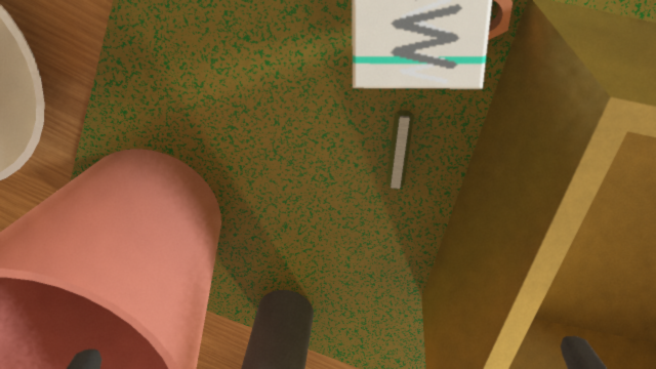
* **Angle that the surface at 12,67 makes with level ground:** 17 deg
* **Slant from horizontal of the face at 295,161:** 0 deg
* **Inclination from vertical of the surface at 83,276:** 8 deg
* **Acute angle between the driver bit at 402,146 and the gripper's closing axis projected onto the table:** 86 deg
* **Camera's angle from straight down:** 31 deg
